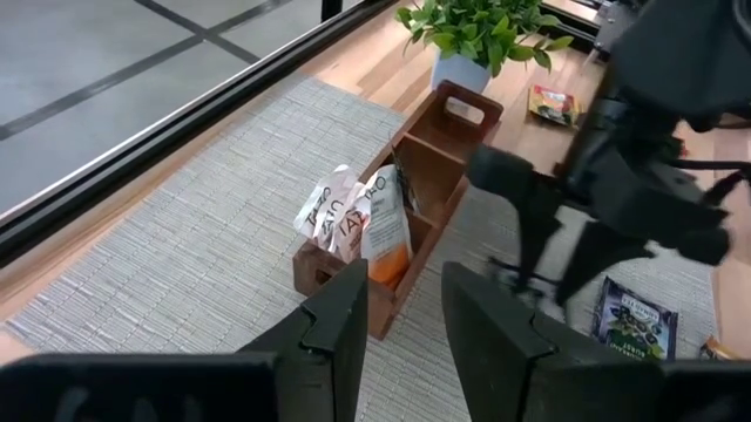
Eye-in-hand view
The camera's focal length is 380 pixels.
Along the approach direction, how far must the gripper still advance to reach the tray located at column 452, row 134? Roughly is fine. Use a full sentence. The tray located at column 452, row 134 lies ahead of the gripper tips, along the gripper axis, by 33 cm.
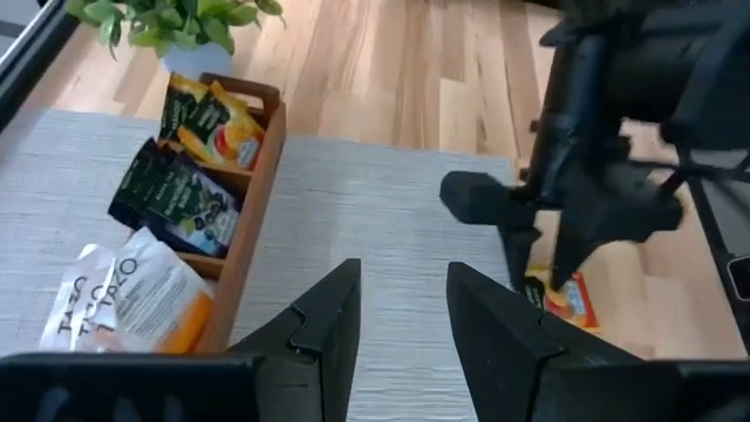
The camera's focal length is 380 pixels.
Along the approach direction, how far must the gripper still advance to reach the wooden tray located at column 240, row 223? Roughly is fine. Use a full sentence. The wooden tray located at column 240, row 223 lies ahead of the gripper tips, along the gripper axis, by 17 cm.
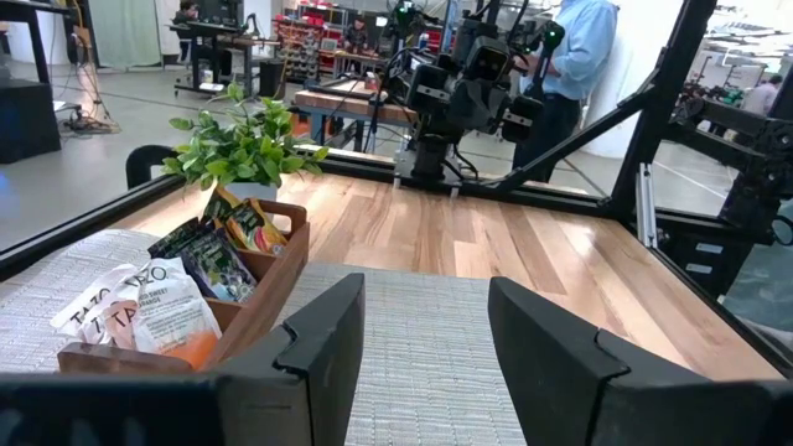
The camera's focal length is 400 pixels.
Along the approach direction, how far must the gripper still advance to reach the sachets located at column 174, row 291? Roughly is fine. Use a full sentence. The sachets located at column 174, row 291 lies ahead of the gripper tips, along the gripper axis, by 13 cm.
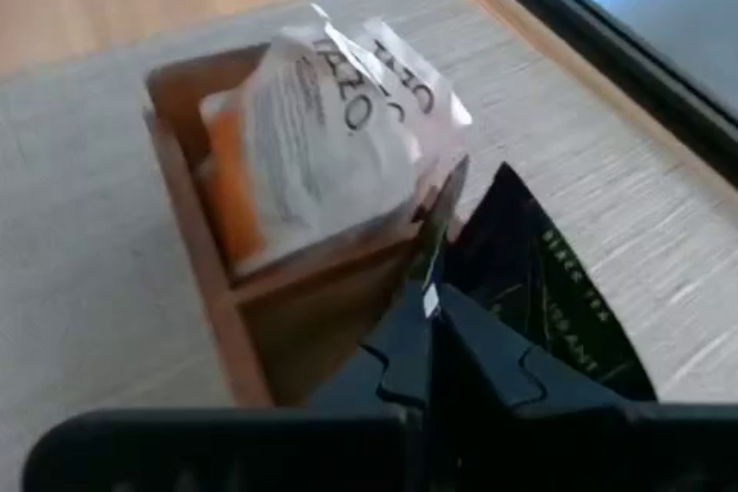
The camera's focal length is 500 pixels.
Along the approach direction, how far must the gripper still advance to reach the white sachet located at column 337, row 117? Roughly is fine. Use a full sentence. The white sachet located at column 337, row 117 lies ahead of the gripper tips, along the gripper axis, by 4 cm.
